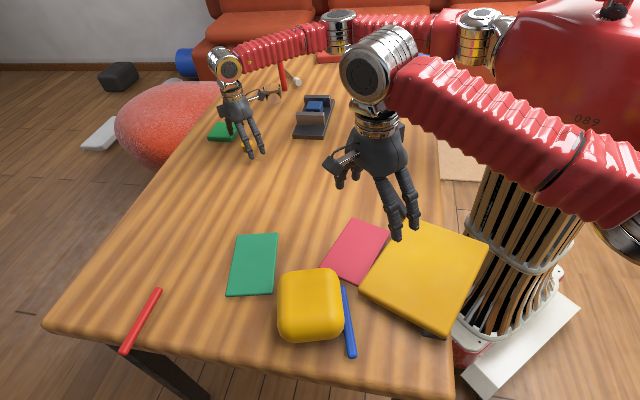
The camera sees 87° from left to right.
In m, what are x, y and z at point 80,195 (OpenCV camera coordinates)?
(-1.552, -0.029, 2.187)

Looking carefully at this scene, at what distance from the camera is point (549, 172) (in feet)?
1.039

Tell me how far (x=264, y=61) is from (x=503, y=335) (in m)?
1.112

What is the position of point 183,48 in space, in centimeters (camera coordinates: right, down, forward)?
(-127.2, -141.2, 314.6)

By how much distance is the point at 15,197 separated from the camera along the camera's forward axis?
2235 mm

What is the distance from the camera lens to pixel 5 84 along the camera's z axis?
3.588 metres

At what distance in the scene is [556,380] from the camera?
3.984 feet

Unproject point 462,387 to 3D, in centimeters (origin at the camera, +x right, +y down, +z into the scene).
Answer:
(51.8, 68.1, 122.6)

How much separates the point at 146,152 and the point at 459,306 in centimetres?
159.2

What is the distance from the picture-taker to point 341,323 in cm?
58.1

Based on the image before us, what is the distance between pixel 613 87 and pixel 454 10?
386mm

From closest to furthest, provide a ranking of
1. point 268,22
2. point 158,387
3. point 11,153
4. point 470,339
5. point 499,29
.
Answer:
point 499,29, point 470,339, point 158,387, point 268,22, point 11,153

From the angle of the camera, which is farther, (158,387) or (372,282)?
(158,387)

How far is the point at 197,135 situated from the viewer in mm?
1126

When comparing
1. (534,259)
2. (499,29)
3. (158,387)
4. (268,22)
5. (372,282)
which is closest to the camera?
(372,282)

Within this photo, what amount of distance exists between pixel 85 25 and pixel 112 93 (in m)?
0.773

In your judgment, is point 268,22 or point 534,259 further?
point 268,22

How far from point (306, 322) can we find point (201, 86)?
1838 mm

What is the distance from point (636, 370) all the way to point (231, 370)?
4.910 ft

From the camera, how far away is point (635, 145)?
0.590 metres

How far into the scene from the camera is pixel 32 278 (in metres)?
1.753

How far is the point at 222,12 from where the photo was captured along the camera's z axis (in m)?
2.736

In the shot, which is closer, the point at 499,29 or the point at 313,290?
the point at 313,290
